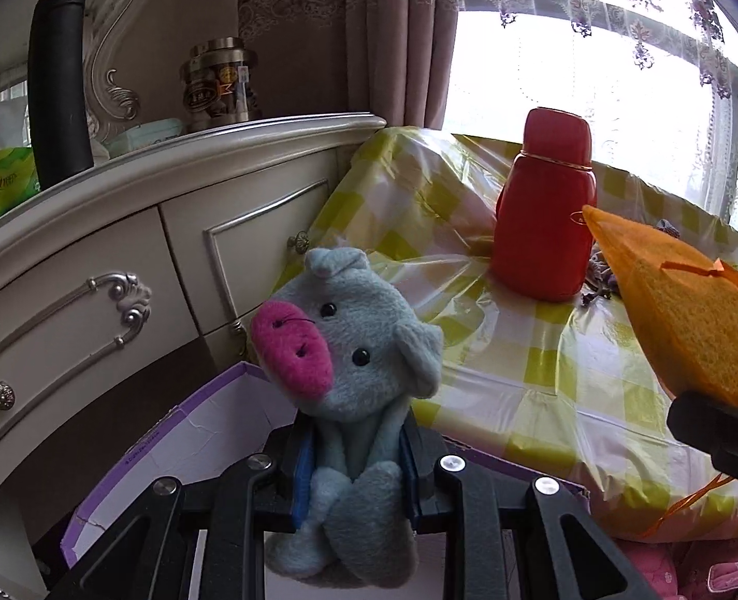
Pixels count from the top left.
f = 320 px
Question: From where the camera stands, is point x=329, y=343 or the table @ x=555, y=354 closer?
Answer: Point x=329, y=343 is closer.

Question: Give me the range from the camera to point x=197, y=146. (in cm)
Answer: Its depth is about 21.0cm.

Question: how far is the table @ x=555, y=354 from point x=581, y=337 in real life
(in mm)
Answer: My estimate is 57mm.

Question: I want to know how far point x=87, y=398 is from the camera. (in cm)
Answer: I'd say 21.1cm.

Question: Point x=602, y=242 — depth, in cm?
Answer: About 8.7cm from the camera.

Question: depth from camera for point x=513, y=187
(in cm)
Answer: I'd estimate 33.5cm.

